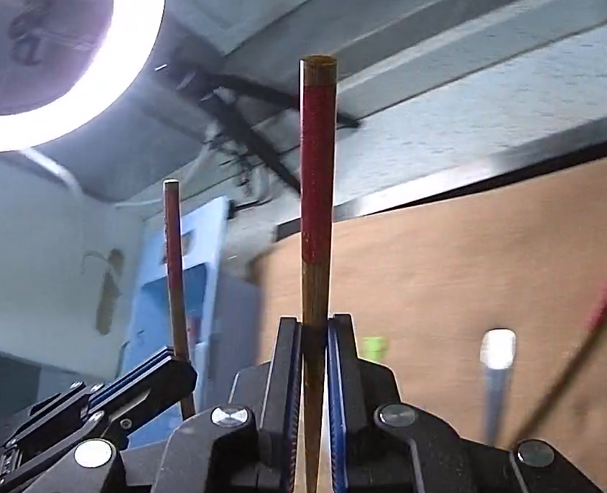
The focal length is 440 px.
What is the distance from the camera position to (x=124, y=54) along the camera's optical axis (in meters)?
0.307

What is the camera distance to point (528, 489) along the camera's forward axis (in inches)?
2.36

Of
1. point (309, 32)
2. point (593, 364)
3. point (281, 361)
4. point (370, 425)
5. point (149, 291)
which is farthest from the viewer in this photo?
point (149, 291)

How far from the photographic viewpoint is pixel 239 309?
1.314 ft

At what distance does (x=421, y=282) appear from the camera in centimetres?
30.1

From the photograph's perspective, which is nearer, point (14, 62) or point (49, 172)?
point (14, 62)

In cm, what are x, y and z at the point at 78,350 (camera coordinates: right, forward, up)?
(-34.3, 60.7, -16.3)

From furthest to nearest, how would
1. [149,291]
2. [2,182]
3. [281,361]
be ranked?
[2,182]
[149,291]
[281,361]

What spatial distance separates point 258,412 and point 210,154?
49.1 cm

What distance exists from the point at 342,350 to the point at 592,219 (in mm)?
209

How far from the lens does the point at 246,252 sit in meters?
0.515

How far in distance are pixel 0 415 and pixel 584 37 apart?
1085 mm

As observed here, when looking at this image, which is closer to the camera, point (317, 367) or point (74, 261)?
point (317, 367)

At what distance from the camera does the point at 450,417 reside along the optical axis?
0.255m

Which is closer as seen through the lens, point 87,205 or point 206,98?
point 206,98

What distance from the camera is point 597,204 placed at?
0.227 meters

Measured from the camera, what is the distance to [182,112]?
487 mm

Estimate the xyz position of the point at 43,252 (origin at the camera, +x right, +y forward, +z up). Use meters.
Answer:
(-0.400, 0.600, -0.016)

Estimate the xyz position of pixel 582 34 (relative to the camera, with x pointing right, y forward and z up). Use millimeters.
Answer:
(244, 298, 180)

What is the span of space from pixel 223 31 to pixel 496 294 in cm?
44.9

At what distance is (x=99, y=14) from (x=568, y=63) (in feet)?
1.273

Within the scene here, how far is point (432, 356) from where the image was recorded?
27.8cm

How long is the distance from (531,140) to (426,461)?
0.319 meters
